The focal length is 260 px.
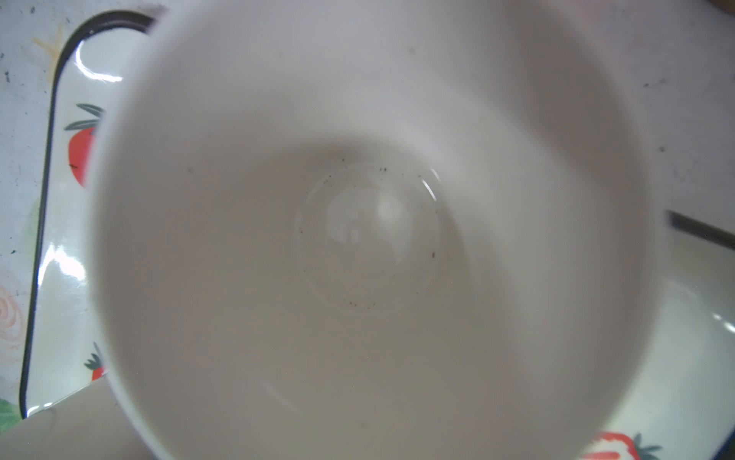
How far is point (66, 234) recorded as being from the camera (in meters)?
0.15

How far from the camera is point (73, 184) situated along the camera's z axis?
146 mm

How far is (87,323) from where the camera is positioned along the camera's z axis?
0.17 metres

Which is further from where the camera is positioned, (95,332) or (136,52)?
(95,332)

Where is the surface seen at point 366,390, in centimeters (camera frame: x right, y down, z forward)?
(0.2, 4.3, 8.1)

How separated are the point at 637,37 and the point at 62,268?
1.025ft

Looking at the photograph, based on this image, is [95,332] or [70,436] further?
[95,332]

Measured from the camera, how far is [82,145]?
14.2cm

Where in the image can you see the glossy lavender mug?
(366,238)

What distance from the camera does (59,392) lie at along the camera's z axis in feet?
0.59

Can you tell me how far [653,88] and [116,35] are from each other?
0.24m

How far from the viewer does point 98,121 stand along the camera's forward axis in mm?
142

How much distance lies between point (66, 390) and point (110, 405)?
98mm

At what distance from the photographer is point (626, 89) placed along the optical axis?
0.11 m

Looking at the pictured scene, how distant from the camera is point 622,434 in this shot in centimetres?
12.4

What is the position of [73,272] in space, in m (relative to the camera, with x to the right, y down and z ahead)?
(-0.179, 0.016, 0.161)

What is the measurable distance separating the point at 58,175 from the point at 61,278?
0.06 m
